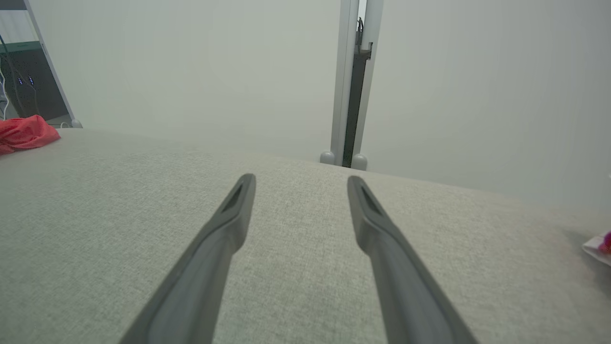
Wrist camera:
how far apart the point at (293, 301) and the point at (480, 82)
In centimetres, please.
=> 53.3 cm
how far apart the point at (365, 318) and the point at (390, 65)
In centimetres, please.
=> 49.3 cm
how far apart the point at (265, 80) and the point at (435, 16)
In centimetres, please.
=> 38.1 cm
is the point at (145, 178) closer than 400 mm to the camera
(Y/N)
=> Y
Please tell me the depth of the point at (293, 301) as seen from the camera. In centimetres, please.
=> 13.9 cm
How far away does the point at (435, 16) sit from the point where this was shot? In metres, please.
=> 0.425 m
